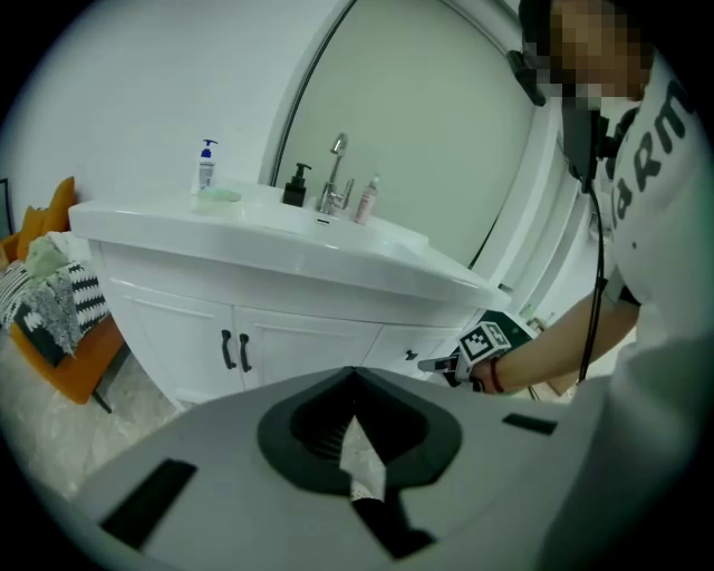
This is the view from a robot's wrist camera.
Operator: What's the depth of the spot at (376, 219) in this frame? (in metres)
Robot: About 0.682 m.
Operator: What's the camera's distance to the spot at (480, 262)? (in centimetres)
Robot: About 122.9 cm.
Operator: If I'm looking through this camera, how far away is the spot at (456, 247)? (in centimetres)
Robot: About 114.5 cm.
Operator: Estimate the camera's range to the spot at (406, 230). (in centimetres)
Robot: About 73.8 cm.
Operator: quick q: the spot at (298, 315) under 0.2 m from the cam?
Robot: No.
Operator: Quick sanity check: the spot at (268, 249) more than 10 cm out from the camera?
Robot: Yes.
